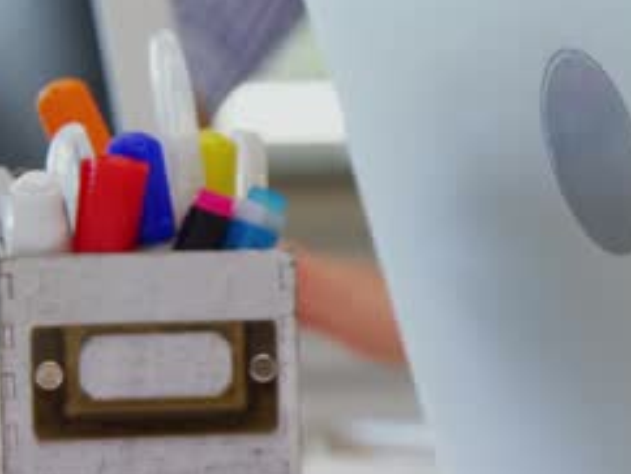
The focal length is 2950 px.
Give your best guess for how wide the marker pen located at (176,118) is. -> Somewhere near 0.012 m.
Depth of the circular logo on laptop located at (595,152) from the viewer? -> 0.806 m or so.
